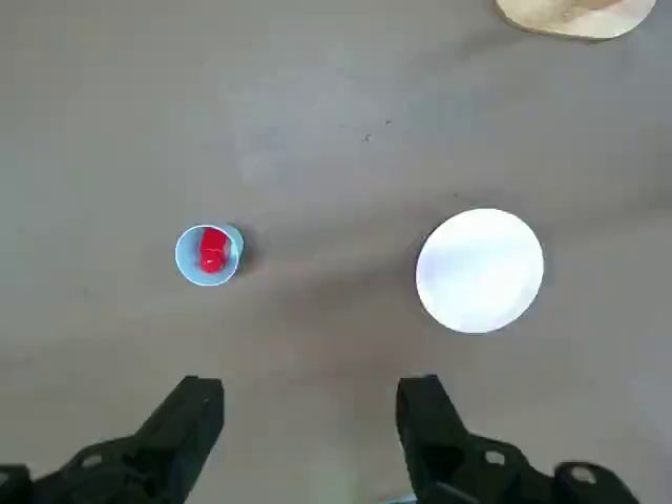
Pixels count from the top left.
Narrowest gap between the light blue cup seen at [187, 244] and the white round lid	24 centimeters
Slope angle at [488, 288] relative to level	2 degrees
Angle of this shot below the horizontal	77 degrees
